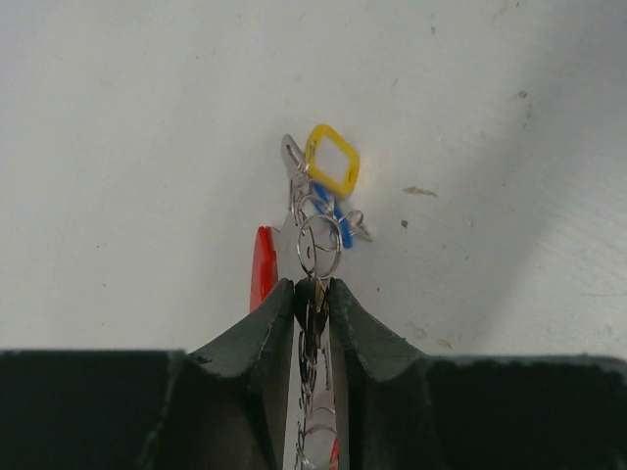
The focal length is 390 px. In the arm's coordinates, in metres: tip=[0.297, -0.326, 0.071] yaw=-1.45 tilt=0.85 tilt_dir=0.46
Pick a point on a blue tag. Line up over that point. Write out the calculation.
Blue tag: at (345, 236)
Where the gripper would land: (351, 266)
Gap right in the picture ≈ -0.003 m
Gap up in the picture ≈ 0.015 m
Picture right, in the arm's axes = (cos(yaw), sin(yaw)) = (cos(-1.45), sin(-1.45)) = (0.121, -0.993)
Picture up, in the arm's axes = (-sin(yaw), cos(yaw)) = (0.993, 0.121)
Move = gap right * picture right + gap up * picture up = -0.003 * (0.121, -0.993) + 0.015 * (0.993, 0.121) = (0.015, 0.005) m
Goal = tip + move = (0.297, -0.326) + (0.015, 0.005) = (0.312, -0.321) m
Distance to move = sqrt(0.015^2 + 0.005^2) = 0.016 m
Already lined up (within 0.02 m)? 0.016 < 0.02, so yes
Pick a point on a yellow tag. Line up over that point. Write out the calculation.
Yellow tag: at (333, 163)
Where the gripper would land: (351, 266)
Gap right in the picture ≈ -0.010 m
Gap up in the picture ≈ 0.052 m
Picture right, in the arm's axes = (cos(yaw), sin(yaw)) = (cos(-1.45), sin(-1.45)) = (0.121, -0.993)
Picture up, in the arm's axes = (-sin(yaw), cos(yaw)) = (0.993, 0.121)
Move = gap right * picture right + gap up * picture up = -0.010 * (0.121, -0.993) + 0.052 * (0.993, 0.121) = (0.050, 0.016) m
Goal = tip + move = (0.297, -0.326) + (0.050, 0.016) = (0.347, -0.310) m
Distance to move = sqrt(0.050^2 + 0.016^2) = 0.052 m
Already lined up (within 0.02 m)? 0.052 >= 0.02, so no
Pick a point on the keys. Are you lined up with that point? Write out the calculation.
Keys: at (295, 162)
Where the gripper would land: (351, 266)
Gap right in the picture ≈ -0.031 m
Gap up in the picture ≈ 0.053 m
Picture right, in the arm's axes = (cos(yaw), sin(yaw)) = (cos(-1.45), sin(-1.45)) = (0.121, -0.993)
Picture up, in the arm's axes = (-sin(yaw), cos(yaw)) = (0.993, 0.121)
Move = gap right * picture right + gap up * picture up = -0.031 * (0.121, -0.993) + 0.053 * (0.993, 0.121) = (0.049, 0.037) m
Goal = tip + move = (0.297, -0.326) + (0.049, 0.037) = (0.346, -0.289) m
Distance to move = sqrt(0.049^2 + 0.037^2) = 0.061 m
Lined up (within 0.02 m)? 0.061 >= 0.02, so no
